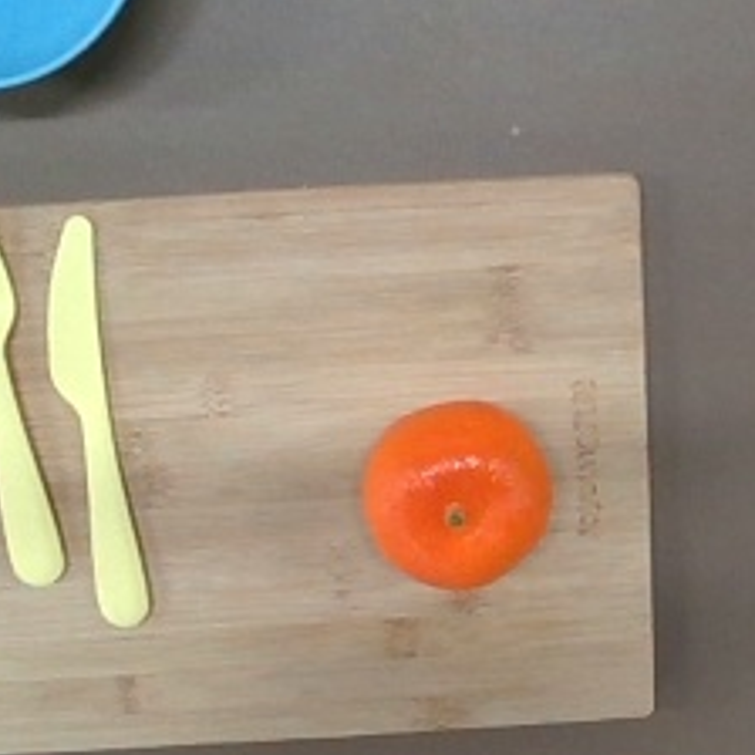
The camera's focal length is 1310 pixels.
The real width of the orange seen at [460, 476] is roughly 3 inches.
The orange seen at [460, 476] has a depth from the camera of 20 inches.
